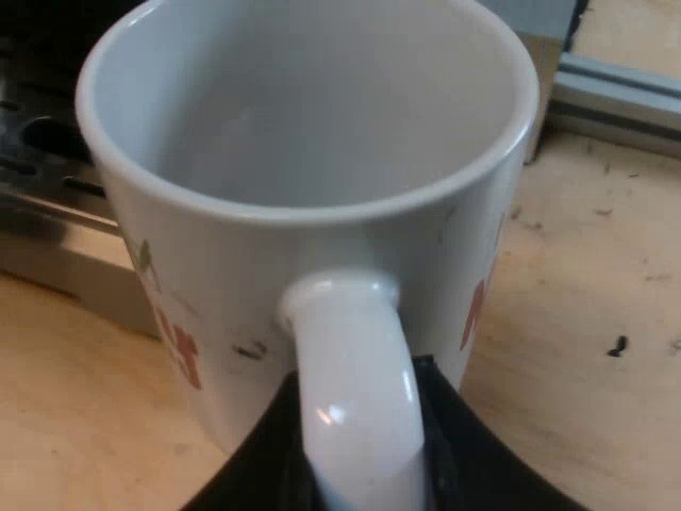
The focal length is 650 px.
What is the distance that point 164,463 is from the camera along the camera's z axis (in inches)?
10.48

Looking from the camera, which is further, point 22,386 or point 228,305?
point 22,386

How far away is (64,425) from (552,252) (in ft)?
0.791

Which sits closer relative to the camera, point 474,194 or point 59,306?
point 474,194

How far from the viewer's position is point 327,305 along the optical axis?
0.102 metres

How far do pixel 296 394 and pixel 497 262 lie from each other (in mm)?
249

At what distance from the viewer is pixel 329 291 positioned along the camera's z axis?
0.104 m

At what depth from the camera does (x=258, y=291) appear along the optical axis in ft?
0.356

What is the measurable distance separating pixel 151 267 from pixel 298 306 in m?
0.033

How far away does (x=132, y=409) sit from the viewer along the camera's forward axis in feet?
0.918

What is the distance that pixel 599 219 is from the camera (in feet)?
1.129

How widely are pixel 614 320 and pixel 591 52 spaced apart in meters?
0.210

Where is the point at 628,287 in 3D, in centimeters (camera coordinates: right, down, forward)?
(13.5, 1.0, 31.8)

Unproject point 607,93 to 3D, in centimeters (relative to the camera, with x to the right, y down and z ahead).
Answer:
(13.8, -9.4, 35.2)

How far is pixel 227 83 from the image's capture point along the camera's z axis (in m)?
0.157

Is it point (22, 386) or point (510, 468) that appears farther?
point (22, 386)

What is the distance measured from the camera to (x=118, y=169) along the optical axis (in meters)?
0.108

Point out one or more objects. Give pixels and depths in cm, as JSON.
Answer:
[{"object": "aluminium rail", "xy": [617, 96], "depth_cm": 35.2}, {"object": "white mug", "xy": [319, 256], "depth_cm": 10.4}, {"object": "wooden table", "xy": [575, 319], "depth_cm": 30.7}]
